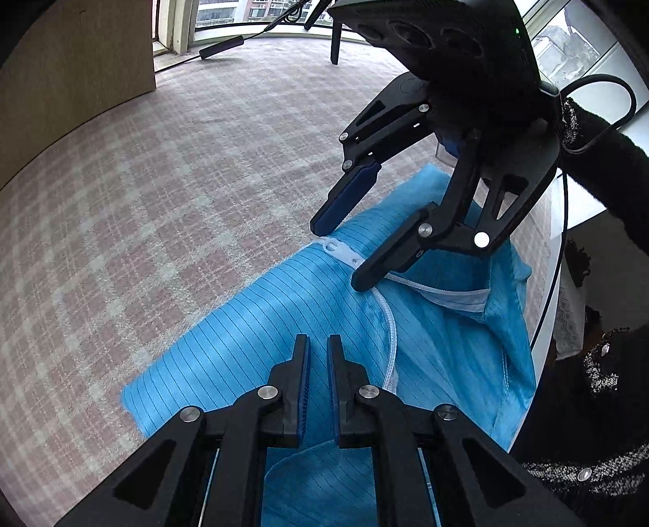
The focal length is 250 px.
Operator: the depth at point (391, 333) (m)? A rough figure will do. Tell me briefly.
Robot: The camera is separated from point (391, 333) by 0.13 m.
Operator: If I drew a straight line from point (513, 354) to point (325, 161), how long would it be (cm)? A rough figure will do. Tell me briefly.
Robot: The distance from point (513, 354) to point (325, 161) is 25 cm.
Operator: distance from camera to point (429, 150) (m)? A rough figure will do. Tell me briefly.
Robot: Seen from the camera, point (429, 150) lies at a depth of 0.32 m.
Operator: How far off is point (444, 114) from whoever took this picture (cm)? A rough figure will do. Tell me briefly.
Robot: From where the picture was taken, point (444, 114) is about 10 cm away.
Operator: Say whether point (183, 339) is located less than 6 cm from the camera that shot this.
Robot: no
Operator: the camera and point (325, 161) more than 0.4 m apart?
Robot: no
